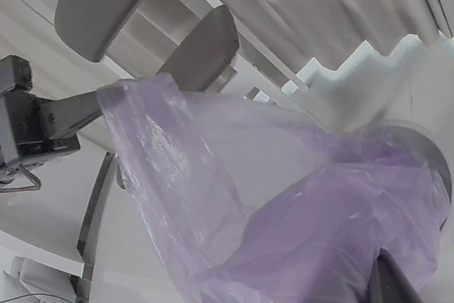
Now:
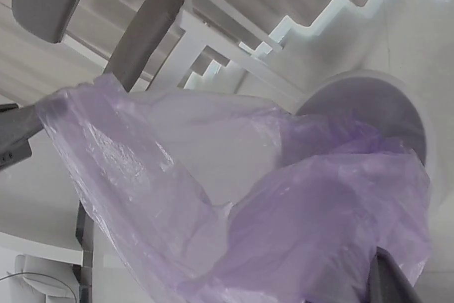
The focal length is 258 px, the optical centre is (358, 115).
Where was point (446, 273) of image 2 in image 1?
out of view
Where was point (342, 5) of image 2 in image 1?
[367, 53]
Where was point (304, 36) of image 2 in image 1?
[330, 79]
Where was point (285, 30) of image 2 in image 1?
[311, 71]
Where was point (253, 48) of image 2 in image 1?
[281, 85]
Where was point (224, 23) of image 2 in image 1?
[258, 62]
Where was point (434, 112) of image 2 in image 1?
[452, 157]
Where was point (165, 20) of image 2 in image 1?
[222, 62]
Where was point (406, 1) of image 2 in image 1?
[428, 52]
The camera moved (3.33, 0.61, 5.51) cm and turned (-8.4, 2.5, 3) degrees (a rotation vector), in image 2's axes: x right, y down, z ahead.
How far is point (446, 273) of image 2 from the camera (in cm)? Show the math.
Same point in image 1: out of view, so can't triangulate
Estimated depth ≈ 40.1 cm
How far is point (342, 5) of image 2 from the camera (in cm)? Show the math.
Same point in image 1: (367, 53)
Lens distortion: too large to triangulate
Estimated depth ≈ 81.0 cm
